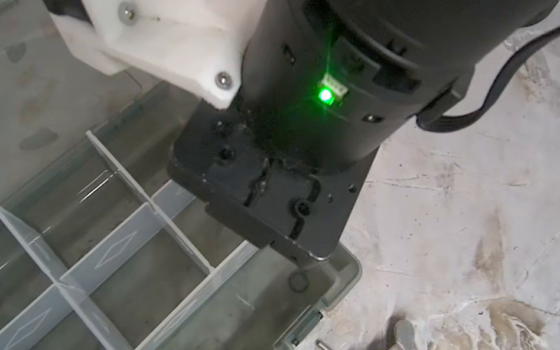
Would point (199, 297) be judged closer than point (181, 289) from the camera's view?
Yes

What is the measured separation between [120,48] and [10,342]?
0.643 feet

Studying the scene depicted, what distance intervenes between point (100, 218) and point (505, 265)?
1.072ft

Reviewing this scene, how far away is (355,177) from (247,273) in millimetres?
176

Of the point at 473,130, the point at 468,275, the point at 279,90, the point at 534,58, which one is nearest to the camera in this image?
the point at 279,90

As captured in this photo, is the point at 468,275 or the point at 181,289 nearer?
the point at 181,289

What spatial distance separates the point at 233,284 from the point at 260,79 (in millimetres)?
204

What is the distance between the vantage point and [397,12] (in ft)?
0.28

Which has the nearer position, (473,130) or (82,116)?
(82,116)

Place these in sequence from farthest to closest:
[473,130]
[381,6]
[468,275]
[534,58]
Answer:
[534,58], [473,130], [468,275], [381,6]

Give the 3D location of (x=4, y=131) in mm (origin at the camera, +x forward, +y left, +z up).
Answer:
(334, 230, 32)

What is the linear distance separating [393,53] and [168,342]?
10.01 inches

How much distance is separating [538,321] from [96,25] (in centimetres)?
34.9

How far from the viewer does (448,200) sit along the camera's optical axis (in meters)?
0.34

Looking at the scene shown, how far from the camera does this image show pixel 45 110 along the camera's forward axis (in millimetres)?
345

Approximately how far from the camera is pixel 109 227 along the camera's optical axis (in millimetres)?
307

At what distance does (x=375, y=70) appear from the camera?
99 millimetres

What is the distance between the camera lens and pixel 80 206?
312 millimetres

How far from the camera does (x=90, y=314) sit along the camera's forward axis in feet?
0.78

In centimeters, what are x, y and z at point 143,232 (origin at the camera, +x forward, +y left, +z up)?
(28.7, 10.0, -4.1)

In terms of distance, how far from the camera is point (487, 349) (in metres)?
0.30

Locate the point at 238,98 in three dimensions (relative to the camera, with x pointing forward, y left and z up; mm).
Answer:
(144, 15, 24)

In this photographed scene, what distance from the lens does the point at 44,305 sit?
23.8cm
